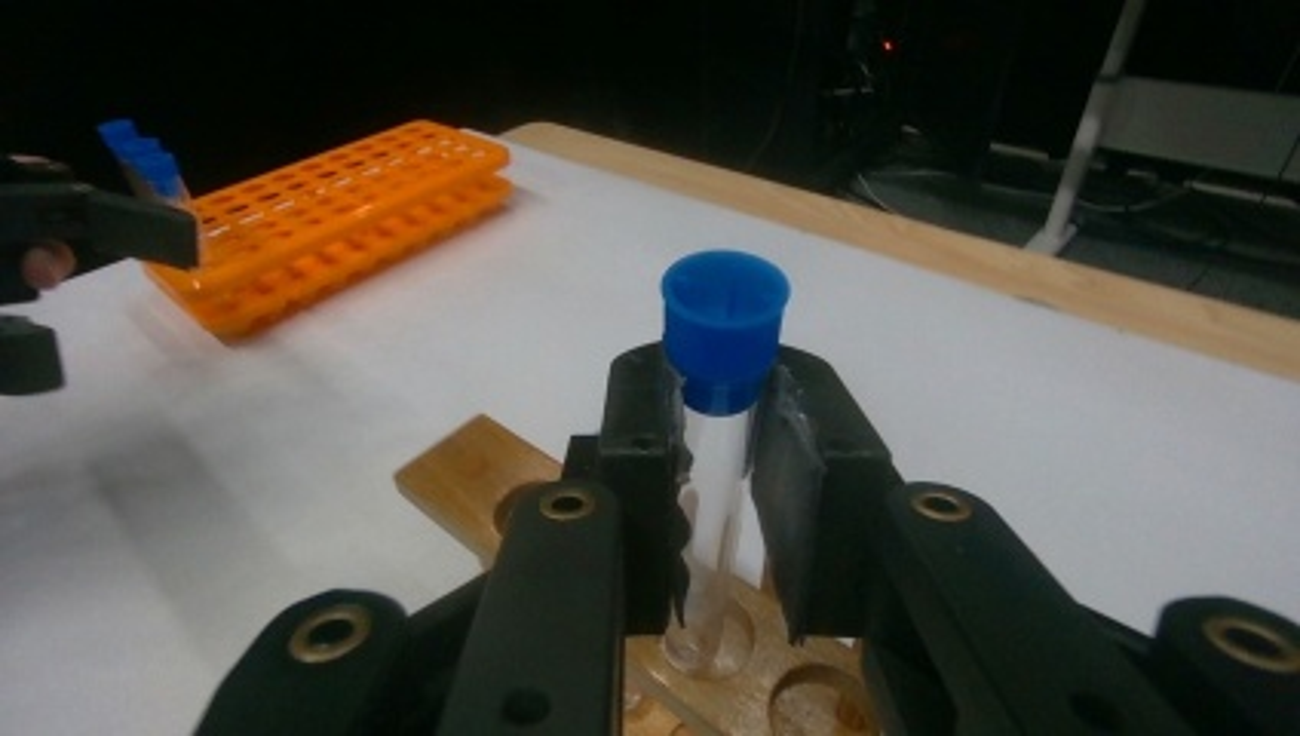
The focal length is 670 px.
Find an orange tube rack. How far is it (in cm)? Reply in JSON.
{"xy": [323, 222], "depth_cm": 42.8}
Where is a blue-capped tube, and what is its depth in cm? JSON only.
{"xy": [725, 286], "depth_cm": 7.9}
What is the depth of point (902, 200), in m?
1.86
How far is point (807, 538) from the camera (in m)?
0.08
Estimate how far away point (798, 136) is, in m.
1.61
